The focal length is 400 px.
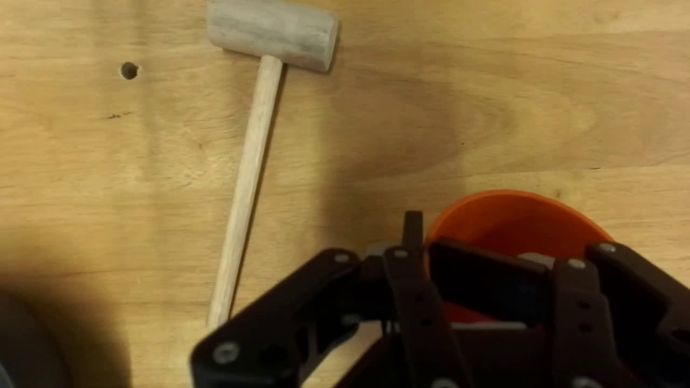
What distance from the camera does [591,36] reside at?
0.226 metres

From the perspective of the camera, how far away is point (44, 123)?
0.734ft

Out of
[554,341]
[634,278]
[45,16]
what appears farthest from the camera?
[45,16]

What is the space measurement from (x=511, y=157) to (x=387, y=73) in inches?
3.40

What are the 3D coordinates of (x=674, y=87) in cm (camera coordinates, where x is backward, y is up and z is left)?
(-22.8, 6.3, -18.9)

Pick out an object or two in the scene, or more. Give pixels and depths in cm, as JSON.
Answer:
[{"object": "bowl", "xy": [24, 350], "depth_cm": 18.2}]

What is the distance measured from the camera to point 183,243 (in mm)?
227

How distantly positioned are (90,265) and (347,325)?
0.595 feet

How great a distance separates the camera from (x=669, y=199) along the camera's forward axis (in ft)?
0.755

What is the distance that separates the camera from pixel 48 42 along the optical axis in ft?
0.726

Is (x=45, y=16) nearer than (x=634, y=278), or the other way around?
(x=634, y=278)

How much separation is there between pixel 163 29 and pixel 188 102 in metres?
0.042

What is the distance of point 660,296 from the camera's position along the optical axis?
0.105 m

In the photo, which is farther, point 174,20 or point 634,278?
point 174,20

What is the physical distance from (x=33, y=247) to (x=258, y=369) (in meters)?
0.215

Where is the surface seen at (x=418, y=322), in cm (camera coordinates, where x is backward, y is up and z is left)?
(-8.8, -2.8, -1.6)

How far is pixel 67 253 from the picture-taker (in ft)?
0.745

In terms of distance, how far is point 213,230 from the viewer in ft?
0.746
